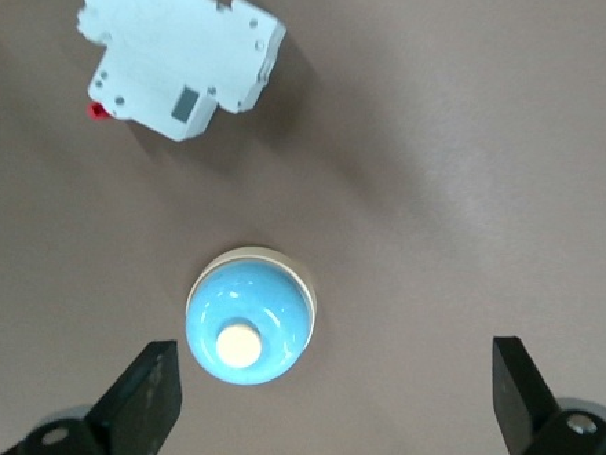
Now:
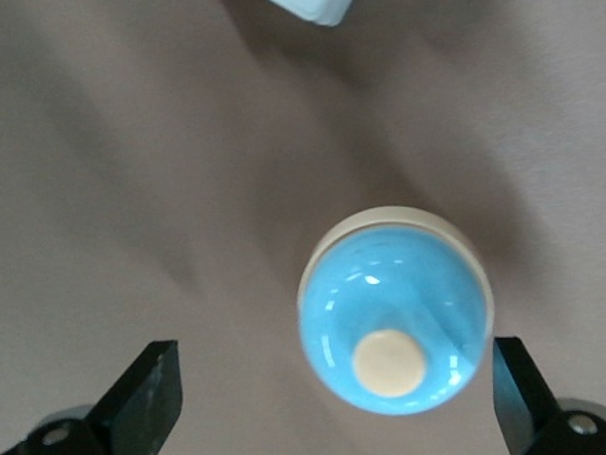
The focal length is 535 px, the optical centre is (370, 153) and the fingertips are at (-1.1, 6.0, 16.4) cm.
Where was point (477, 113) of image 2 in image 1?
[299, 186]
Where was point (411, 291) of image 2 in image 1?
[257, 301]
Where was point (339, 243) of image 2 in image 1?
[212, 273]
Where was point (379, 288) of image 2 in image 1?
[234, 300]
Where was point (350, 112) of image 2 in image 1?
[216, 188]
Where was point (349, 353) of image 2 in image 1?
[214, 343]
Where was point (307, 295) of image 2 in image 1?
[190, 308]
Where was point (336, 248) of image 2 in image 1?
[209, 277]
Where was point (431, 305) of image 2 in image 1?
[271, 309]
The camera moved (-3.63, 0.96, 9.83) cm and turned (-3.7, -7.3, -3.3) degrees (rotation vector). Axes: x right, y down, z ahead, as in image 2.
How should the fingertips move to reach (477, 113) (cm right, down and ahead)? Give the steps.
Same point in image 1: (299, 186)
Lens distortion: small
Corrected for the turn = (299, 186) rotated by (3.7, 7.3, 3.3) degrees = (367, 149)
Disparity in x = 367 - 477 = -110 px
Pixels from centre = 367 - 370 = -3 px
Depth = (focal length × move right - pixels from centre × move ahead) / disparity = (535 × (-3.63) - (-3) × 9.83) / (-110) = (-1942.05 - (-29.49)) / (-110) = -1912.56 / (-110) = 17.4 cm
Right of the camera = (x - centre x) × depth / focal length = (477 - 370) × 17.4 / 535 = 3.5 cm
Down from the camera = (y - centre y) × depth / focal length = (113 - 153) × 17.4 / 535 = -1.3 cm
Offset = (right, down, depth) - fingertips = (3.5, -1.3, 17.4) - (-1.1, 6.0, 16.4) = (4.6, -7.3, 1.0) cm
Between the fingers? no
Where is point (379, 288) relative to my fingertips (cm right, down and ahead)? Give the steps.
Same point in image 1: (234, 300)
Lens distortion: small
Corrected for the turn = (234, 300) rotated by (3.7, 7.3, 3.3) degrees = (299, 255)
Disparity in x = 299 - 379 = -80 px
Pixels from centre = 299 - 370 = -71 px
Depth = (focal length × move right - pixels from centre × move ahead) / disparity = (535 × (-3.63) - (-71) × 9.83) / (-80) = (-1942.05 - (-697.93)) / (-80) = -1244.12 / (-80) = 15.6 cm
Right of the camera = (x - centre x) × depth / focal length = (379 - 370) × 15.6 / 535 = 0.3 cm
Down from the camera = (y - centre y) × depth / focal length = (288 - 153) × 15.6 / 535 = 3.9 cm
Offset = (right, down, depth) - fingertips = (0.3, 3.9, 15.6) - (-1.1, 6.0, 16.4) = (1.4, -2.1, -0.8) cm
Between the fingers? no
